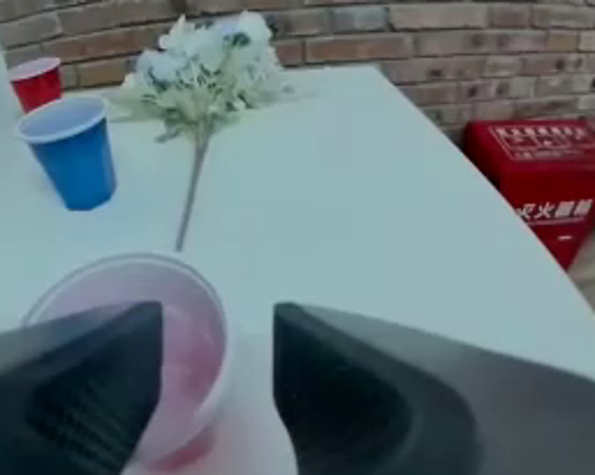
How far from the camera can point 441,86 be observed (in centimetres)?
73.3

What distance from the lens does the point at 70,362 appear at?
0.226 feet

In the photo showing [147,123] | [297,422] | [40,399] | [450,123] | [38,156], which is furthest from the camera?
[450,123]

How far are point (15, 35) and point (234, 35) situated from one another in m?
0.57

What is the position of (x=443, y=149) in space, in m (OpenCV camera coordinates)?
(0.136, -0.075, 0.313)

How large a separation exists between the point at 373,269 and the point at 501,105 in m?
0.81

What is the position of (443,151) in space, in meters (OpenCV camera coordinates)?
(0.135, -0.072, 0.310)

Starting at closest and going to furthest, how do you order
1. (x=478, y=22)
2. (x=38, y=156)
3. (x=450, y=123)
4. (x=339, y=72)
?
1. (x=38, y=156)
2. (x=339, y=72)
3. (x=478, y=22)
4. (x=450, y=123)

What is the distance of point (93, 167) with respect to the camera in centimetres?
22.5

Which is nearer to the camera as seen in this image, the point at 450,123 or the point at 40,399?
the point at 40,399

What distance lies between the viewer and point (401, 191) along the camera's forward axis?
27.2 cm

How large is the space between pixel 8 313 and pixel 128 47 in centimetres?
59.2

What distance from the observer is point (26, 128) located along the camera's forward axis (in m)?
0.20

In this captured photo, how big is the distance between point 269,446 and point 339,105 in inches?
13.28

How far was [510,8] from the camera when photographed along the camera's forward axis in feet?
2.05

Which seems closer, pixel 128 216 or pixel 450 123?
pixel 128 216

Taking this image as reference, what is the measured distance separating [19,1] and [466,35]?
960mm

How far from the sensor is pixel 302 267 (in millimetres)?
221

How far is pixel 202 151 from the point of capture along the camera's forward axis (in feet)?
1.01

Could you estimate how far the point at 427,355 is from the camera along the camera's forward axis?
0.08 meters

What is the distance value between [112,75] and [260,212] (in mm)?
573

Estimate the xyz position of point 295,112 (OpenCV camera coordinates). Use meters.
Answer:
(0.001, -0.135, 0.366)

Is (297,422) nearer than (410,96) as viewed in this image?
Yes
